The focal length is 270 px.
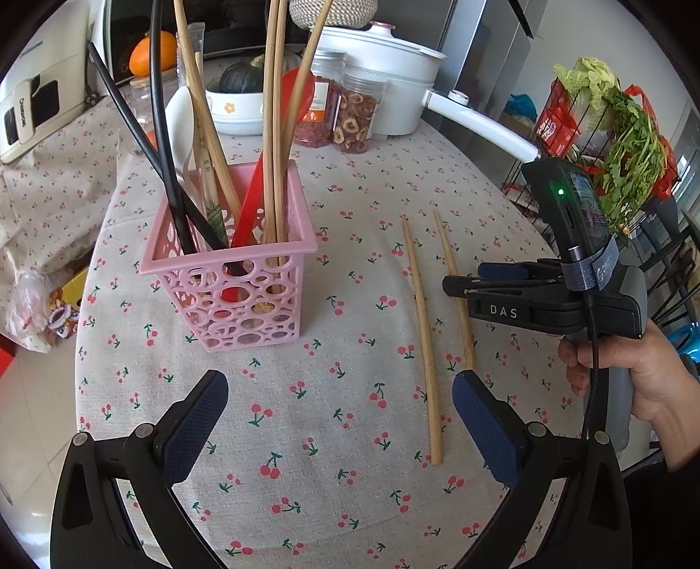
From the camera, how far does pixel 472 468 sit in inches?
5.89

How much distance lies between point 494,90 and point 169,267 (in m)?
1.157

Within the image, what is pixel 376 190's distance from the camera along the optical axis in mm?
304

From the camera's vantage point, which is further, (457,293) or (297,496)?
(457,293)

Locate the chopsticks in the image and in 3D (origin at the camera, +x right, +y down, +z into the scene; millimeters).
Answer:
[421,314], at (66, 16, 215)

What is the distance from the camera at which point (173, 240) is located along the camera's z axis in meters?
0.116

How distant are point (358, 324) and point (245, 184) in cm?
12.8

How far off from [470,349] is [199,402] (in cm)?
19.8

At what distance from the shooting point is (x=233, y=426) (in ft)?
0.481

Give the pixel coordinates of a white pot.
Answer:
[393, 65]

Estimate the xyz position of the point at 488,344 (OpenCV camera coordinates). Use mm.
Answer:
(131, 44, 212)

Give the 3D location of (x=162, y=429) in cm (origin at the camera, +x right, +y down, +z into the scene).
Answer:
(-5.6, 4.2, 6.3)

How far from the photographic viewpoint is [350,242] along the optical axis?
0.250 meters

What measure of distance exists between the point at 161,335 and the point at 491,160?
1.741m

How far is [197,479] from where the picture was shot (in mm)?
121

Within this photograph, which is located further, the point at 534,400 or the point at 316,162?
the point at 316,162

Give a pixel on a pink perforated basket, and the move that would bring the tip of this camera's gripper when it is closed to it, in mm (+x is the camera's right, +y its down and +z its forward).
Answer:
[245, 298], offset (-49, -33, 0)

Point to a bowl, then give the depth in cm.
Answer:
[236,109], 28.1 cm

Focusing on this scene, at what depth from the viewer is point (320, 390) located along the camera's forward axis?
0.560 feet

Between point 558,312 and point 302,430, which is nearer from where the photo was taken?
point 558,312

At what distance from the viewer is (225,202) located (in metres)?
0.138
